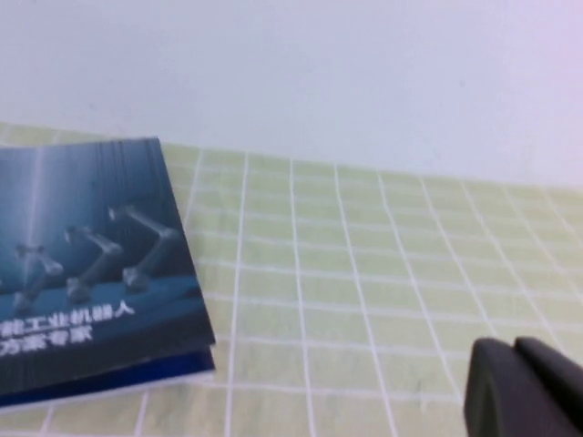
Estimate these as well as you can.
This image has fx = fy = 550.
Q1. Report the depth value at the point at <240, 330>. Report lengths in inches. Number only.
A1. 15.3

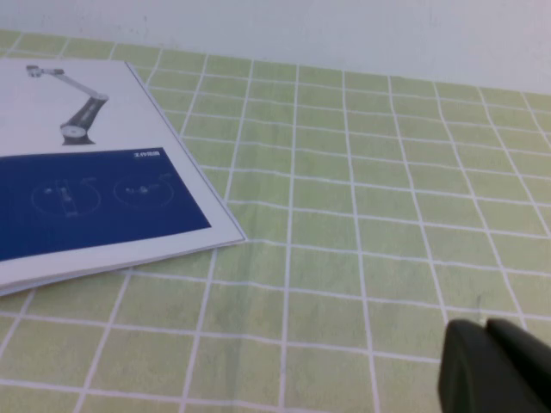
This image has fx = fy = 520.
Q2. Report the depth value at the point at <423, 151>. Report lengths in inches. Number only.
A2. 18.6

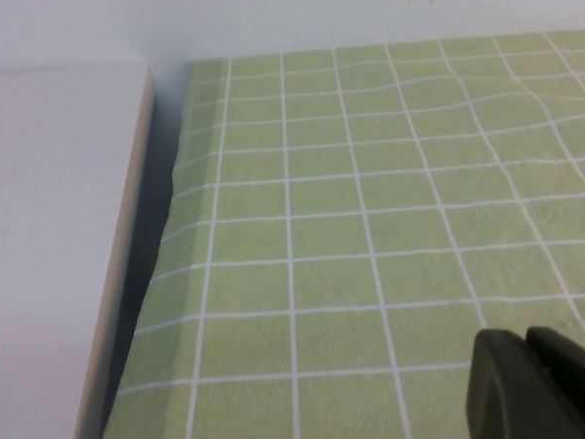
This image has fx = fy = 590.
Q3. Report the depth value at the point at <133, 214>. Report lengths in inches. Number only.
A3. 17.2

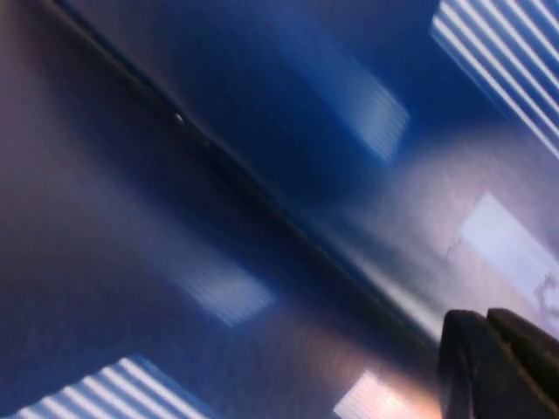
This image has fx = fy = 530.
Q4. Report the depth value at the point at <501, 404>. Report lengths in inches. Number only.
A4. 3.0

